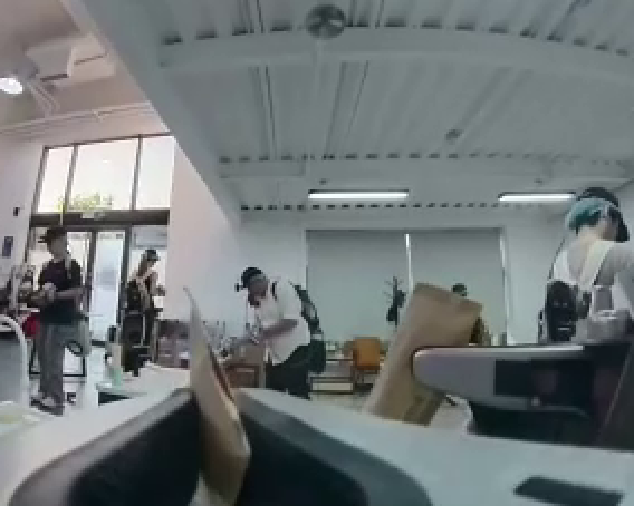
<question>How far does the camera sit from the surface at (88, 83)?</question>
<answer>476.3 centimetres or so.</answer>
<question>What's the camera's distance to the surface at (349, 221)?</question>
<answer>I'd estimate 536.9 centimetres.</answer>
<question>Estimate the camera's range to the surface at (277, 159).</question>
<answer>370.1 centimetres or so.</answer>
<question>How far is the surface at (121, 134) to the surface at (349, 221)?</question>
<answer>Close to 453.8 centimetres.</answer>
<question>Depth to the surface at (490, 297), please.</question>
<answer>The depth is 533.4 centimetres.</answer>
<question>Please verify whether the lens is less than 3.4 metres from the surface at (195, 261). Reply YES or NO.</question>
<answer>NO</answer>
